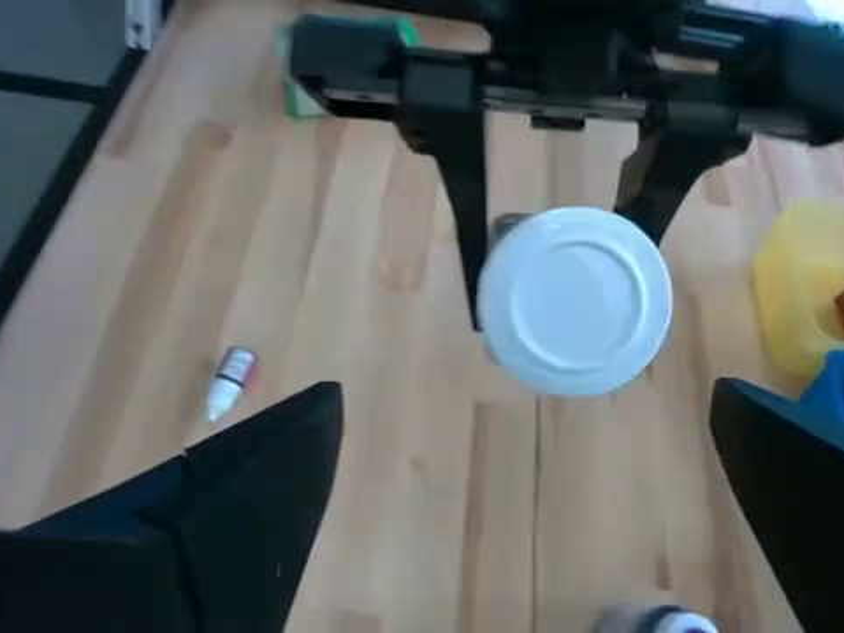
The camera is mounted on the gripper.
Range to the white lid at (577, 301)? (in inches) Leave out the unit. 5.1
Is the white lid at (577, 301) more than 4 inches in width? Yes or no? No.
